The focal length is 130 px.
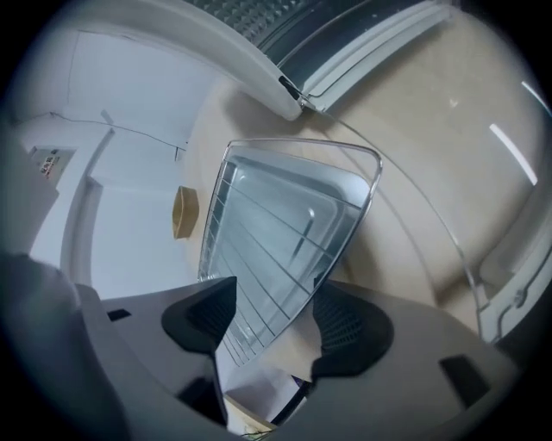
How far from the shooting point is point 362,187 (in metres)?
0.084

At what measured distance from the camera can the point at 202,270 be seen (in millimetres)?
264

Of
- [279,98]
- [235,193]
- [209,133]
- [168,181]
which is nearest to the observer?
[279,98]

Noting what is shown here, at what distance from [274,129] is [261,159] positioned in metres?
0.052

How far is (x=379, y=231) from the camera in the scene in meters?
0.089

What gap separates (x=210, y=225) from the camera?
0.232 m

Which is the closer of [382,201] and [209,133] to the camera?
[382,201]

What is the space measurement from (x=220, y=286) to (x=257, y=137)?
0.199 m

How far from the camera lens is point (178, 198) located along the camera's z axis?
14.15 inches

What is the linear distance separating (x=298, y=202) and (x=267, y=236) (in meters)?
0.059

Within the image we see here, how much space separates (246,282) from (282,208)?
5.15 inches

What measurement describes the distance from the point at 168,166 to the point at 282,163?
1468 mm

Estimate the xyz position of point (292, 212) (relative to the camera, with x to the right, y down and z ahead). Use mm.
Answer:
(20, -6, 140)

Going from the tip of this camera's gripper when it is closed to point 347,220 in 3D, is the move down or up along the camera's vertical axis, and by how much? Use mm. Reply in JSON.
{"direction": "up", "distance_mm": 51}

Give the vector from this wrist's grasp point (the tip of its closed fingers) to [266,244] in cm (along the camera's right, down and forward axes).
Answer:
(-0.3, -1.9, 5.7)

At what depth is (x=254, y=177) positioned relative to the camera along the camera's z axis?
0.184 m

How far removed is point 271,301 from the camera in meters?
0.154

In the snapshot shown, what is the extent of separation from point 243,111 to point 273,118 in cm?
10.2

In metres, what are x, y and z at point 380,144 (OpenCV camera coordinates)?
(0.091, -0.063, 0.085)

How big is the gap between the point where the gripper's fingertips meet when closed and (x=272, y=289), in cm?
6.1

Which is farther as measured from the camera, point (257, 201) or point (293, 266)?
point (257, 201)

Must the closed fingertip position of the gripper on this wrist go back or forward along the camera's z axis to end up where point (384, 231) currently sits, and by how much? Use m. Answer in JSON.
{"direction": "back", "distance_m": 0.020}

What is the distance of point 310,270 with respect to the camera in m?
0.122

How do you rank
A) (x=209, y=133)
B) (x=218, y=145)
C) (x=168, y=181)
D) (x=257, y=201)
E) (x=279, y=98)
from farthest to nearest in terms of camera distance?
1. (x=168, y=181)
2. (x=209, y=133)
3. (x=218, y=145)
4. (x=257, y=201)
5. (x=279, y=98)

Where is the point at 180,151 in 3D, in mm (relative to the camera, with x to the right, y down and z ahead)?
(-1046, -744, 1171)

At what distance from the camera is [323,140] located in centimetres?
11.4

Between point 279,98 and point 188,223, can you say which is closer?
point 279,98
